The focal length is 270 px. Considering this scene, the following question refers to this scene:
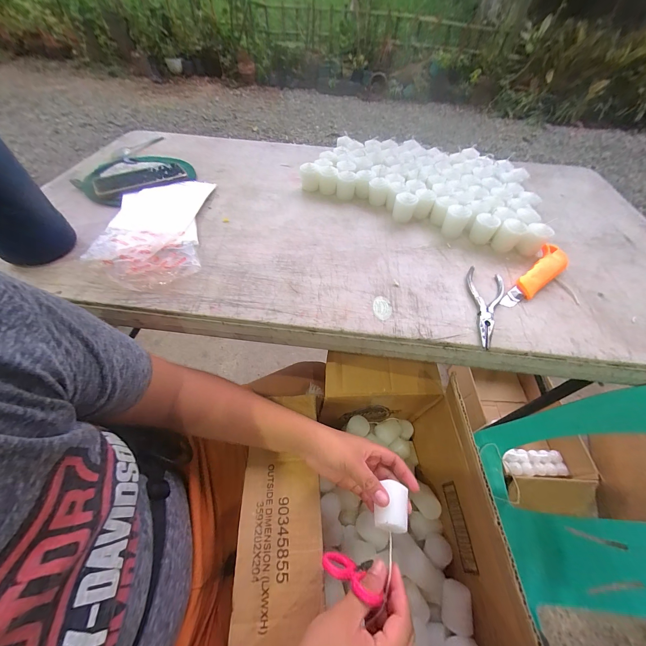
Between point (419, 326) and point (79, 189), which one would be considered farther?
point (79, 189)

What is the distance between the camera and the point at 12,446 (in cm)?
15.6

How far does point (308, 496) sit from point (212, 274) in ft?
1.083

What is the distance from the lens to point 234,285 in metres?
0.384

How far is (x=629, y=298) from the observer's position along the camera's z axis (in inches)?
16.51

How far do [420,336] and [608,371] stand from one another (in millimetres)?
254

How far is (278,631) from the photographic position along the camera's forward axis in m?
0.280

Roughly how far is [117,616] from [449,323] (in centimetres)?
43.7

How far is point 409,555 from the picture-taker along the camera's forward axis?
1.316 feet

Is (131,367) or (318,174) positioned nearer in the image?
(131,367)

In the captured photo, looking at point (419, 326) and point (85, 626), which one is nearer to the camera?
point (85, 626)

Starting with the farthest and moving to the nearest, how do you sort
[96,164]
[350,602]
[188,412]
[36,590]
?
[96,164]
[188,412]
[350,602]
[36,590]

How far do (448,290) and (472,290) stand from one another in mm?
33

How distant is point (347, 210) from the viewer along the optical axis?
20.83 inches

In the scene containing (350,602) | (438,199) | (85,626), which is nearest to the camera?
(85,626)

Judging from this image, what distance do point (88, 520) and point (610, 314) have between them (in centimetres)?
64.4

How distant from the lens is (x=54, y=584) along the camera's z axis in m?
0.168

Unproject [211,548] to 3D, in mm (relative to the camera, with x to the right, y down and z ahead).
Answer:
(-148, 299, 360)

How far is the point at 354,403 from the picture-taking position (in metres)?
0.458

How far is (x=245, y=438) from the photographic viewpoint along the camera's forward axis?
13.90 inches

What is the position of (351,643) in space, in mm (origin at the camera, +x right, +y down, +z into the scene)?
(23, 259, 220)

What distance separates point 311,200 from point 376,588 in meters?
0.580

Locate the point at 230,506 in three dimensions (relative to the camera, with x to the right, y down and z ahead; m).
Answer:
(-0.135, 0.270, 0.400)
